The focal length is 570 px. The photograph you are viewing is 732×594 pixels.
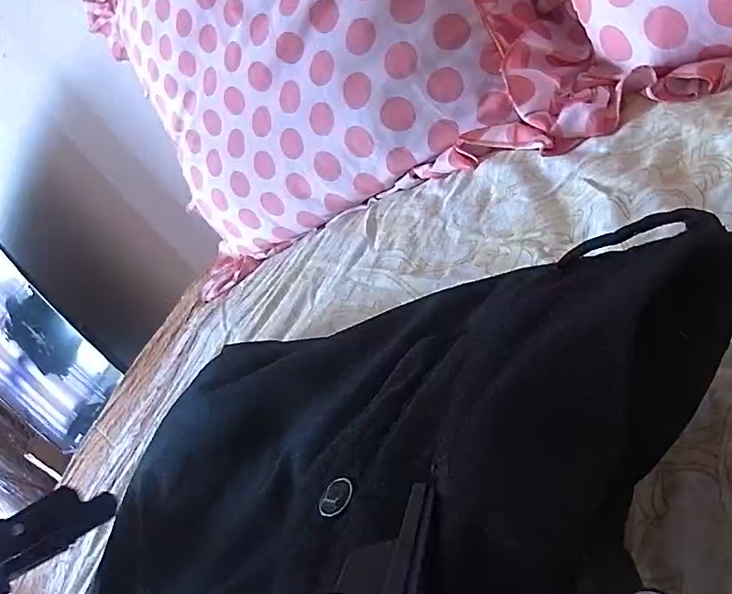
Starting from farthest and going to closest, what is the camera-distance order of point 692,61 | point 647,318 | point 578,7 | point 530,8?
point 530,8
point 578,7
point 692,61
point 647,318

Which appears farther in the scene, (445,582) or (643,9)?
(643,9)

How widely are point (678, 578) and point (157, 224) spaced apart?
967 mm

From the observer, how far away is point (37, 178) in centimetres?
100.3

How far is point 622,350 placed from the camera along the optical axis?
11.2 centimetres

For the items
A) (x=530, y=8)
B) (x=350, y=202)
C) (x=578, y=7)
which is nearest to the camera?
(x=578, y=7)

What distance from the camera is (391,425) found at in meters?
0.167

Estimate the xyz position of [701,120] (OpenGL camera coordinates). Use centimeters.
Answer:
(17.2, 10.0, -25.2)

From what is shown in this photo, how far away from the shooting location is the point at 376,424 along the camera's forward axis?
0.573ft

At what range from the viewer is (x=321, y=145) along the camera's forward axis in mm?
484

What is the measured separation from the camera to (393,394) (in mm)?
179

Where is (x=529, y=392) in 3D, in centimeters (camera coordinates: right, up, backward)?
(3.6, -2.1, -11.9)

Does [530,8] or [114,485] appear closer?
[530,8]

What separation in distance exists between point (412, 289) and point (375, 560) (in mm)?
240

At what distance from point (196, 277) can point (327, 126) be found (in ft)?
1.985

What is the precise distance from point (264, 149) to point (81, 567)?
39.7 cm

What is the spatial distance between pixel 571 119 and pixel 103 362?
1029 mm

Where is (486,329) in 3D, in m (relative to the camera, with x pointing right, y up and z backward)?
(0.035, -0.009, -0.160)

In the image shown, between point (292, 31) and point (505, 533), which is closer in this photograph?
point (505, 533)

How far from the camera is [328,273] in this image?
0.439m

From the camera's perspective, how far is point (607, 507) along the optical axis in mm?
95

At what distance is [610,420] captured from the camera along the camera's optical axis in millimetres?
103

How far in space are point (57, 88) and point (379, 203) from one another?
68.5cm
